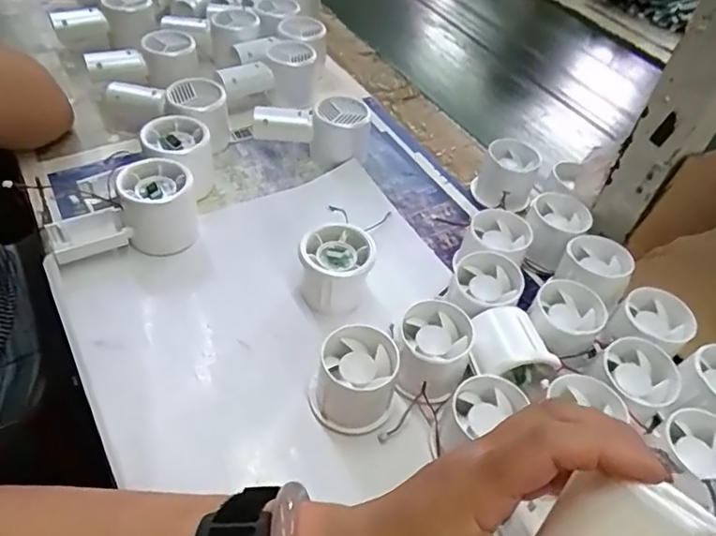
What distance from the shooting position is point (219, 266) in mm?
464

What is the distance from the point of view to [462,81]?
2.02 meters

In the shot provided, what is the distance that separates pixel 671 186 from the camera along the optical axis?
425mm

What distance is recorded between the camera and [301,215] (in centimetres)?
50.7

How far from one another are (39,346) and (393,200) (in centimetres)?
43.9

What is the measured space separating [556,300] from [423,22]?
5.448 feet

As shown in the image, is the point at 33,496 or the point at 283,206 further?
the point at 283,206

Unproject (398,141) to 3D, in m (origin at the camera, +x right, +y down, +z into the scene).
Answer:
(0.044, -0.137, 0.613)

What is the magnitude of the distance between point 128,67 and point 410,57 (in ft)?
5.22

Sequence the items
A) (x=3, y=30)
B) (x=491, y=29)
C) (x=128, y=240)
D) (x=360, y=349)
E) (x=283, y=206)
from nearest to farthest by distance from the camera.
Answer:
1. (x=360, y=349)
2. (x=128, y=240)
3. (x=283, y=206)
4. (x=3, y=30)
5. (x=491, y=29)

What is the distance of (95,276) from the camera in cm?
44.7

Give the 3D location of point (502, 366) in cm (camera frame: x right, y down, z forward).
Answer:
(9.3, 6.4, 36.4)

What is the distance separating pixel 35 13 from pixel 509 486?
76.1 cm

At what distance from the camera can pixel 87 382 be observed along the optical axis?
0.38m

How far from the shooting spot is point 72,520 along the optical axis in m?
0.28

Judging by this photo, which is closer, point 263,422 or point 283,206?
point 263,422

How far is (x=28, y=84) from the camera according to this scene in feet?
1.64

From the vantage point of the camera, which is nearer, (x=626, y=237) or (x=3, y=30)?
(x=626, y=237)

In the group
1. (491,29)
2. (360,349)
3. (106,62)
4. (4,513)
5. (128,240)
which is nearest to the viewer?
(4,513)

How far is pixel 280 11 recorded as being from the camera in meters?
0.67

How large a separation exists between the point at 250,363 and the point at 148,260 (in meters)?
0.13

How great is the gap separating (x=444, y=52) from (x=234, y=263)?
66.89 inches

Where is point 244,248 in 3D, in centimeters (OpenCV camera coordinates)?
(-9.6, -1.6, 47.7)
